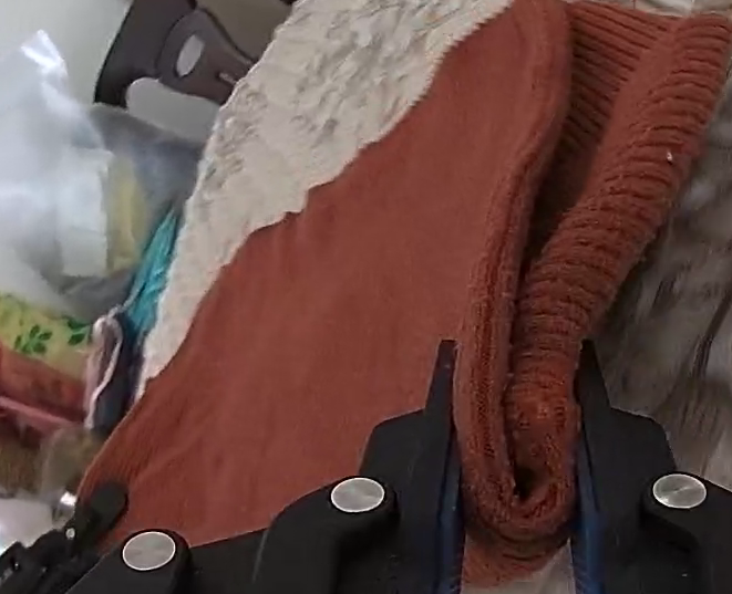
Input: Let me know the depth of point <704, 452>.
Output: ~12.8 cm
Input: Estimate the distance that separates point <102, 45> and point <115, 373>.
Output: ~78.0 cm
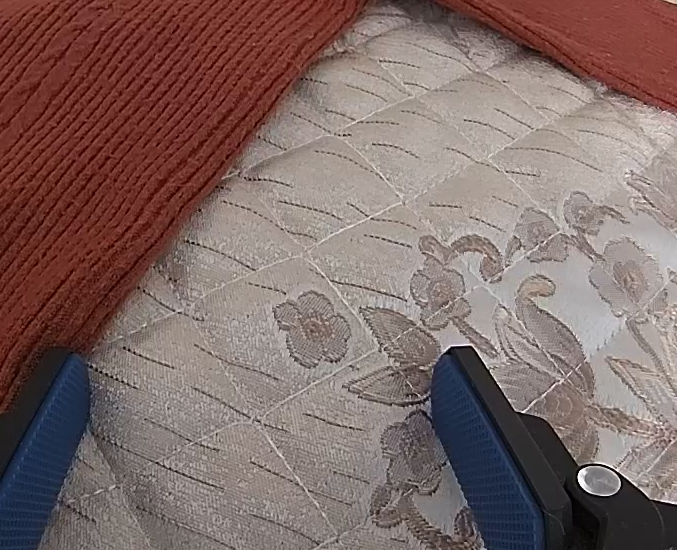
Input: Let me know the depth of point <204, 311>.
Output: ~13.4 cm
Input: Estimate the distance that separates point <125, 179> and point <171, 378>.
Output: ~5.3 cm
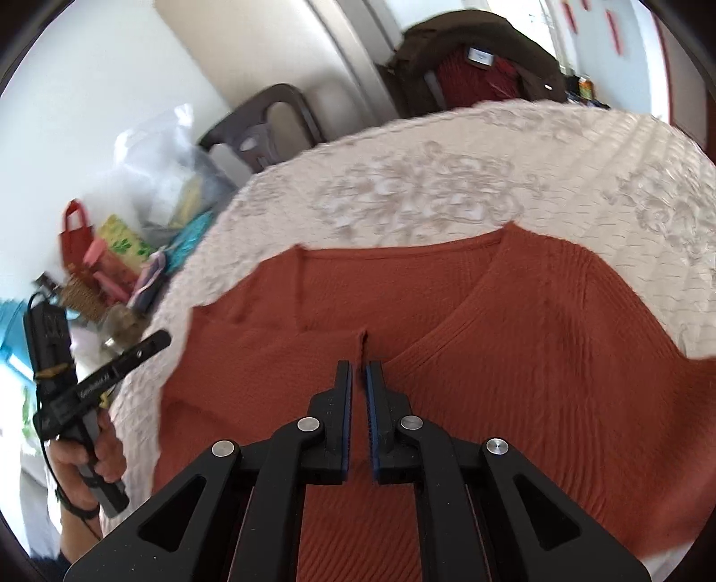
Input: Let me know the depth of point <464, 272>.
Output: ~16.5 cm
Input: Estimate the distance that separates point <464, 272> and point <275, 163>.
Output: ~68.6 cm
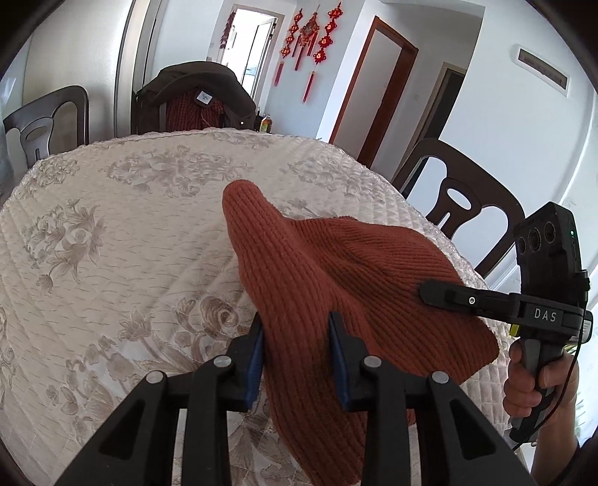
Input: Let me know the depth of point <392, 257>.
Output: ~17.3 cm
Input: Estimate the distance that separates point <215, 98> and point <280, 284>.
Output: ~113.5 cm
